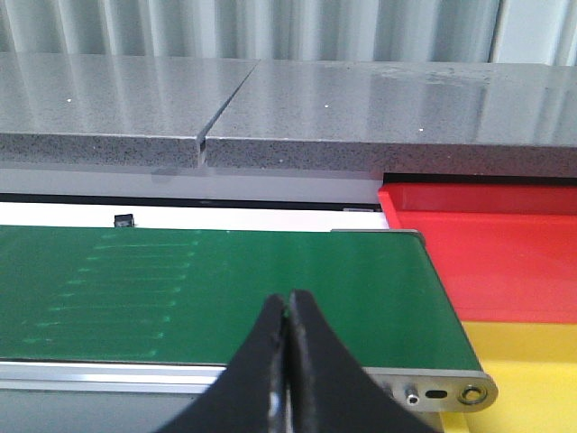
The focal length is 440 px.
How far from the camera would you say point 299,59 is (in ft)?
3.557

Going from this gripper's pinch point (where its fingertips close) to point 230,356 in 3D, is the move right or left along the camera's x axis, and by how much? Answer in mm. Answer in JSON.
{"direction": "left", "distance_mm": 34}

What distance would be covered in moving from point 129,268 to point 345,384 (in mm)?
285

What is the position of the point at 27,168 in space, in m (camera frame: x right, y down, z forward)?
(-0.321, -0.047, 0.557)

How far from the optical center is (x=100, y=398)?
25.4 cm

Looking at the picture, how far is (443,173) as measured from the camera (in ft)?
1.705

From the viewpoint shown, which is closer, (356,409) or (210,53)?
(356,409)

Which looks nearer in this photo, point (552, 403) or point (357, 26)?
point (552, 403)

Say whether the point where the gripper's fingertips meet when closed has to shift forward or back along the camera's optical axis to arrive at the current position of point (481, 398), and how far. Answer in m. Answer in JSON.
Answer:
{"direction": "forward", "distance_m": 0.126}

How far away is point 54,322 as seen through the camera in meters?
0.276

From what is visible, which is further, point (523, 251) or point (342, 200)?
point (342, 200)

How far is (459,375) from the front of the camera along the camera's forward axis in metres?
0.239

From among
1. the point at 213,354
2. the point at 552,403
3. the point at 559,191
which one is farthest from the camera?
the point at 559,191

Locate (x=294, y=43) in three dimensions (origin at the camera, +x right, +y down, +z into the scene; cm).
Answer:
(2.1, -39.4, 108.5)

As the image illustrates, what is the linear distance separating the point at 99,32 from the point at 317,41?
1.771 ft

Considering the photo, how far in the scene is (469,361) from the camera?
0.249 metres

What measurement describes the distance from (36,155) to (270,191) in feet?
0.933

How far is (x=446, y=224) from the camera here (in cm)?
53.1

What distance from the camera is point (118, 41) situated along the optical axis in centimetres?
109.3

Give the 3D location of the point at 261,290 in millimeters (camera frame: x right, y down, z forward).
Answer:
(-16, 58, 306)

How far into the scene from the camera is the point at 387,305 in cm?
29.3

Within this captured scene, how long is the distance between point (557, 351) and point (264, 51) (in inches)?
36.66

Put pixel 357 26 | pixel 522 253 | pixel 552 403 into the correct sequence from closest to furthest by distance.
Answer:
pixel 552 403
pixel 522 253
pixel 357 26

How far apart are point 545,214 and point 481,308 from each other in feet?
0.737

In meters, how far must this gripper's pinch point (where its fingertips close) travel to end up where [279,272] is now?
0.209

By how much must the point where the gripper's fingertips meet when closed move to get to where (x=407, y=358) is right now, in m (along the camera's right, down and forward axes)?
(0.066, 0.054, 0.134)

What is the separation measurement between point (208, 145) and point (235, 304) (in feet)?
0.891
